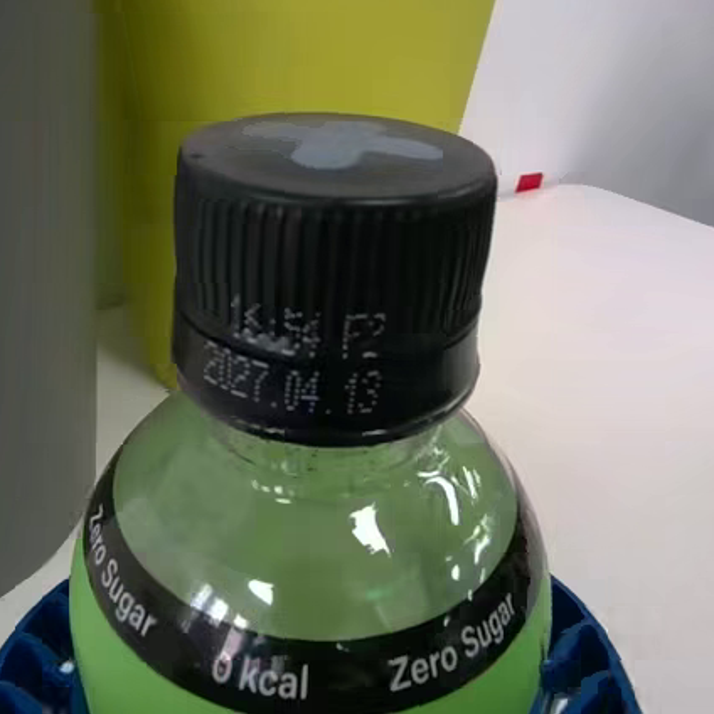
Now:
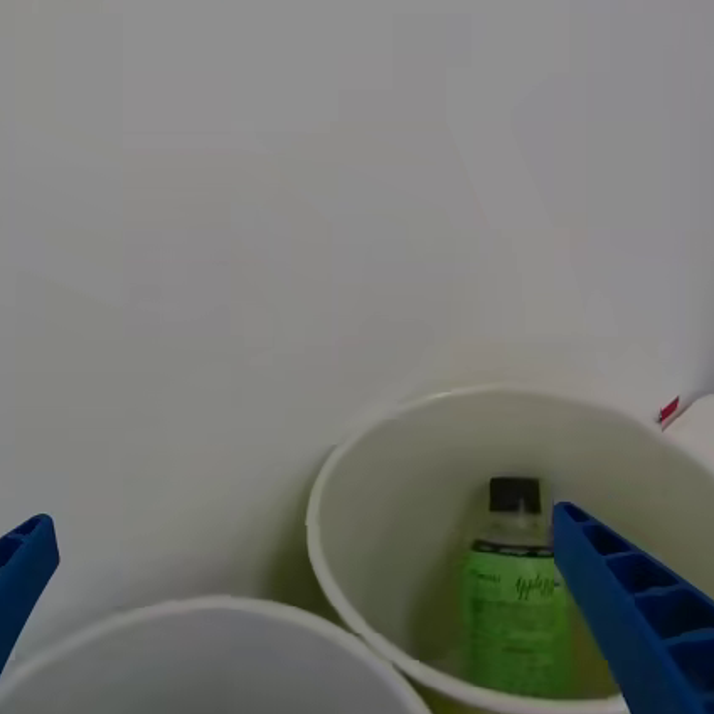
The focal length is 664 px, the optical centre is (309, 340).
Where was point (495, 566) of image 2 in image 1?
hidden
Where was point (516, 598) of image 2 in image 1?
hidden
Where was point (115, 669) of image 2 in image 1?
out of view
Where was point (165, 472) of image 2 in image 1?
out of view
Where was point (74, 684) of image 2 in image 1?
out of view
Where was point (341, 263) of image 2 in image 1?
out of view
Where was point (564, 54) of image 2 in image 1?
out of view
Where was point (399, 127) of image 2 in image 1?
out of view
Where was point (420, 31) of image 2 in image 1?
out of view
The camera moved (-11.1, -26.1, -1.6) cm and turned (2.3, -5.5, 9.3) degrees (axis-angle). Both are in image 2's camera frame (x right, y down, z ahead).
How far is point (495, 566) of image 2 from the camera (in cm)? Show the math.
In image 1: hidden, so can't triangulate
Estimated depth ≈ 38.2 cm
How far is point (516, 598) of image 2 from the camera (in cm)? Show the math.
In image 1: hidden, so can't triangulate
Estimated depth ≈ 37.4 cm
